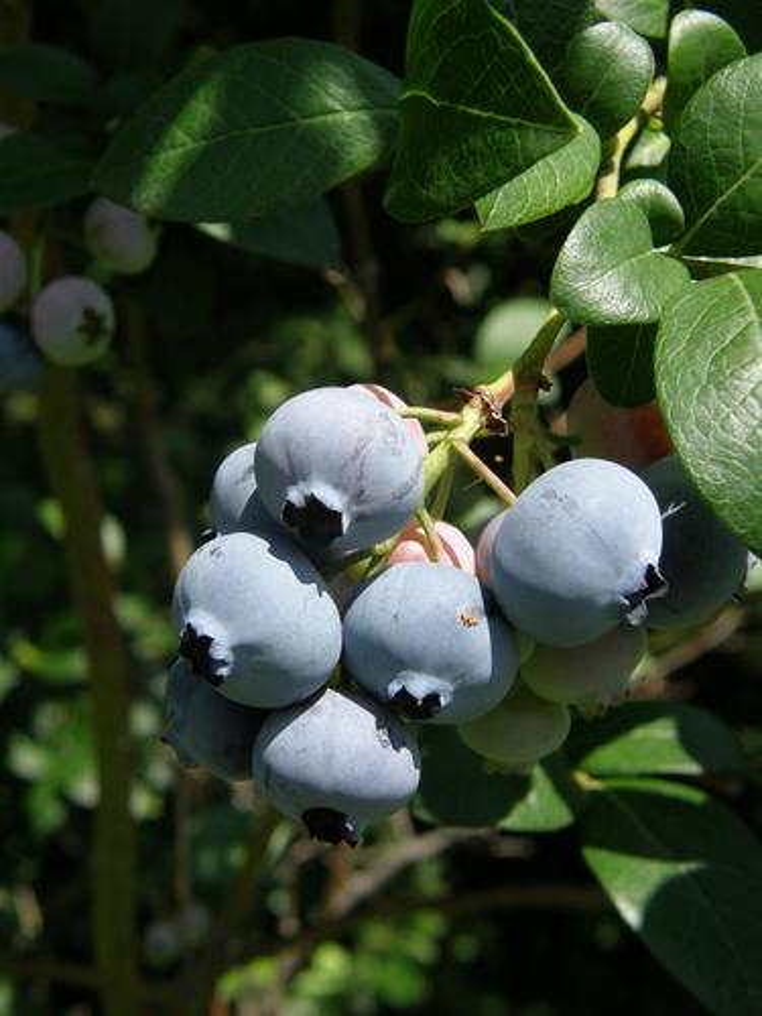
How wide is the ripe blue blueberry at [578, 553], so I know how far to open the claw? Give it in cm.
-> 1.6 centimetres
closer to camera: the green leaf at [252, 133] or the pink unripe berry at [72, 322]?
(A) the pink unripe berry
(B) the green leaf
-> B
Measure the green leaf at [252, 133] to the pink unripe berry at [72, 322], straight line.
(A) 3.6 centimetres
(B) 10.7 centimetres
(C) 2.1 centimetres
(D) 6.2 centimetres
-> D
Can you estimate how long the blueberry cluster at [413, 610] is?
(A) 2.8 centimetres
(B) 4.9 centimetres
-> B
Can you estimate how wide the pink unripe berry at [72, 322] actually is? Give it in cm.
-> 1.1 centimetres
